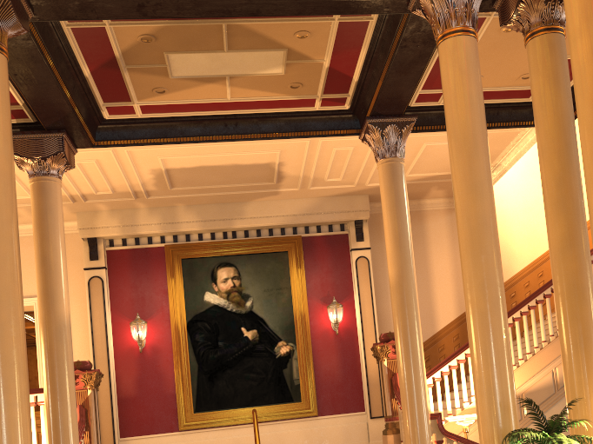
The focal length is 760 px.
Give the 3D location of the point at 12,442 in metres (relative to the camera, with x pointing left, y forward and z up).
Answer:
(2.13, 5.76, -1.67)

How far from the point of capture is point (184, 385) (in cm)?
1377

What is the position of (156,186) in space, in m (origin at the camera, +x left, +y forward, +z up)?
(2.31, 13.17, 0.54)

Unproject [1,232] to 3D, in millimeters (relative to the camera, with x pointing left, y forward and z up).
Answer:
(2270, 6199, -109)

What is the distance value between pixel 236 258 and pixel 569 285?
883cm

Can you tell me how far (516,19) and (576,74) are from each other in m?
1.27

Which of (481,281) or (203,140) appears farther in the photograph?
(203,140)

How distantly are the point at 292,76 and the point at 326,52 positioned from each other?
668mm

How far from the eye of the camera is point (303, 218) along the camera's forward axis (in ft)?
47.3

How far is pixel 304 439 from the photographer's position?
44.8ft

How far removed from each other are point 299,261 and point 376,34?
21.7 feet

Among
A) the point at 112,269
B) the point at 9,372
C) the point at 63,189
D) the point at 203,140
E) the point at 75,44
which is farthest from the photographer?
the point at 112,269

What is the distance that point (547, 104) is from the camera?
681cm

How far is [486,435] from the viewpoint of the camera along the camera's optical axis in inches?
237

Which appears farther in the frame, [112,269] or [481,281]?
[112,269]

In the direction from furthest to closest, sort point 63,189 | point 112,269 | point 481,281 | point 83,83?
point 112,269
point 63,189
point 83,83
point 481,281

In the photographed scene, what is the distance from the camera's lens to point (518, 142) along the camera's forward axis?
1250 cm

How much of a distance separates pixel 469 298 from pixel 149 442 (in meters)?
8.90

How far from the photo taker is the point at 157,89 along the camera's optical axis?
947cm

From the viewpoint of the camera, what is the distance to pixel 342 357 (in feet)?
46.4

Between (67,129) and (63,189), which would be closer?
(67,129)

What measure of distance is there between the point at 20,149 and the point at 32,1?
113 inches

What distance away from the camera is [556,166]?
21.8 feet
